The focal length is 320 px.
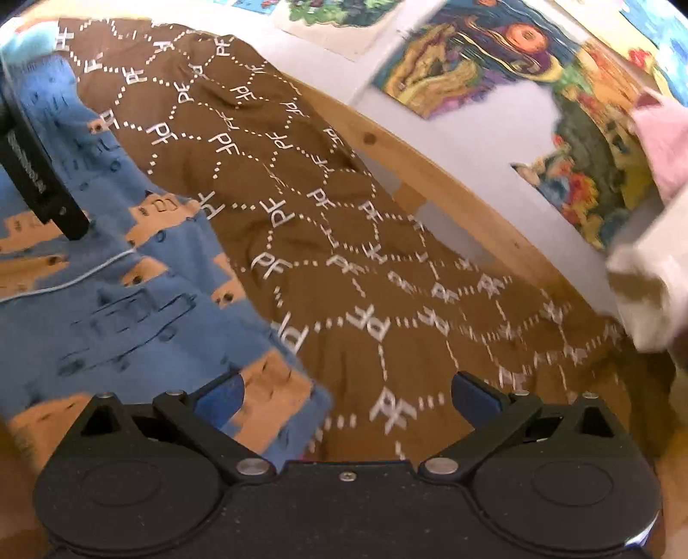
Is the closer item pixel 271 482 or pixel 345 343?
pixel 271 482

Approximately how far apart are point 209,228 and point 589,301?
0.631 metres

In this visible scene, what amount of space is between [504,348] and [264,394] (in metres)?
0.271

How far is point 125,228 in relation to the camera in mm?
199

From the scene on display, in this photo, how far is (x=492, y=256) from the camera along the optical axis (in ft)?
1.518

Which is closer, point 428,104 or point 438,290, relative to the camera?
point 438,290

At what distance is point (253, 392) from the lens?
0.555ft

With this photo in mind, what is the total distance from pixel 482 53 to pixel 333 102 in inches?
11.73

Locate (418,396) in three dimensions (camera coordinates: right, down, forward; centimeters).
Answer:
(5.3, 7.7, 23.1)

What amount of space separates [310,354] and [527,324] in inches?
11.80

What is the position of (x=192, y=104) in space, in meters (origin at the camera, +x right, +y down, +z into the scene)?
(-0.184, -0.225, 0.295)

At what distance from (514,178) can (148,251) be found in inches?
21.56

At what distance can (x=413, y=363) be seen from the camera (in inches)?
9.65

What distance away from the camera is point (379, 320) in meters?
0.258

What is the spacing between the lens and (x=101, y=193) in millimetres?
202

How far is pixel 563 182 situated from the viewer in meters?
0.449

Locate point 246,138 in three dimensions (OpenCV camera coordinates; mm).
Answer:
(-126, -193, 347)

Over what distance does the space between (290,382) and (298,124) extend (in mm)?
359

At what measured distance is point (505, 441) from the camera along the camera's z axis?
62 millimetres

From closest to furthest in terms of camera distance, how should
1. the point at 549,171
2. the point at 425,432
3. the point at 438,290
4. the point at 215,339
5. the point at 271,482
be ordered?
1. the point at 271,482
2. the point at 215,339
3. the point at 425,432
4. the point at 438,290
5. the point at 549,171

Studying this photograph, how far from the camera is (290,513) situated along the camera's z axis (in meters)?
0.043

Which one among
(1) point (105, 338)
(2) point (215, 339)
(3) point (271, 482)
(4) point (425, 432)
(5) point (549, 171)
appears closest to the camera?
(3) point (271, 482)

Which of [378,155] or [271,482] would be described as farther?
[378,155]
